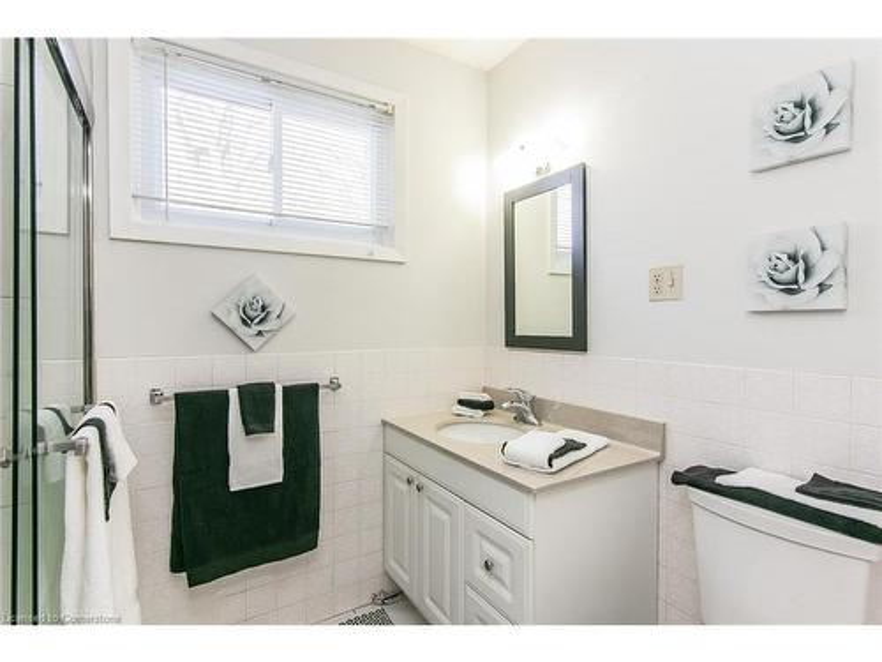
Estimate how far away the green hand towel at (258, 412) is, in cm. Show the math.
Edge pixels: (256, 382), (255, 435)
Actual size ≈ 18.8 cm
Apparent size = √((256 - 255)² + (435 - 382)²) = 53 px
Focal length ≈ 440 px
Depth = focal length × actual size / apparent size = 440 × 18.8 / 53 = 156.1 cm
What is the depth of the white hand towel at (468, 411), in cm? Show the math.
Edge pixels: (451, 407), (484, 415)
Actual size ≈ 15.2 cm
Apparent size = √((484 - 451)² + (415 - 407)²) = 34 px
Depth = focal length × actual size / apparent size = 440 × 15.2 / 34 = 196.7 cm
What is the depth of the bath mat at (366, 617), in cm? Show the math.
Edge pixels: (339, 621), (393, 621)
Actual size ≈ 21.7 cm
Apparent size = 393 - 339 = 54 px
Depth = focal length × actual size / apparent size = 440 × 21.7 / 54 = 176.8 cm
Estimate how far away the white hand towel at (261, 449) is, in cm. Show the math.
Edge pixels: (235, 388), (237, 491)
Actual size ≈ 36.8 cm
Apparent size = √((237 - 235)² + (491 - 388)²) = 103 px
Depth = focal length × actual size / apparent size = 440 × 36.8 / 103 = 157.2 cm
